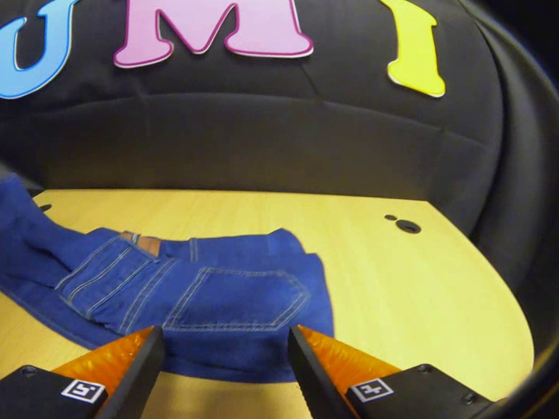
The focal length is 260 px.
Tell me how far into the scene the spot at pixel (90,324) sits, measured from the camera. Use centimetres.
About 18.9 centimetres.
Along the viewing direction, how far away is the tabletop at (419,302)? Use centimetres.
About 27.8 centimetres.
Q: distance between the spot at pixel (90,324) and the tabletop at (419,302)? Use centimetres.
About 40.8 centimetres.
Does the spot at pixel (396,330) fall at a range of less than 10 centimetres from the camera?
Nope.
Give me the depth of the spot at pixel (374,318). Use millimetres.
About 254 millimetres.
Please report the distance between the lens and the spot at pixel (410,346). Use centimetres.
About 21.4 centimetres.
